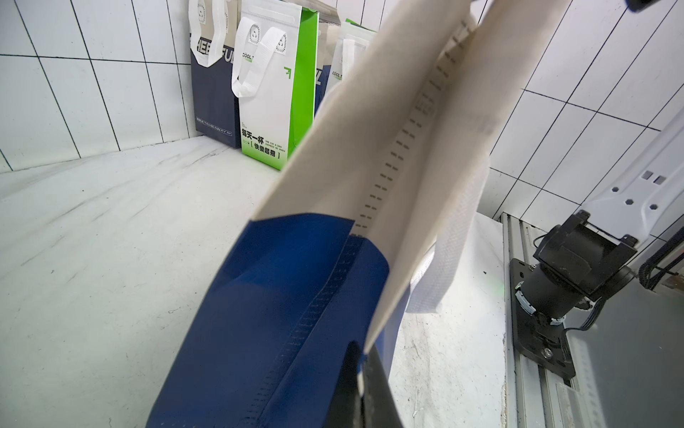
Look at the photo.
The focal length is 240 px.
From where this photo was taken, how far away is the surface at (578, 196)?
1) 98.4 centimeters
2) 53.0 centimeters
2)
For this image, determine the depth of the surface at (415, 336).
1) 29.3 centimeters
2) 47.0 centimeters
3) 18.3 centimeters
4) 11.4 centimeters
1)
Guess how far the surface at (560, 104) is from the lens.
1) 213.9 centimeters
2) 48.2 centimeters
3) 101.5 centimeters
2)
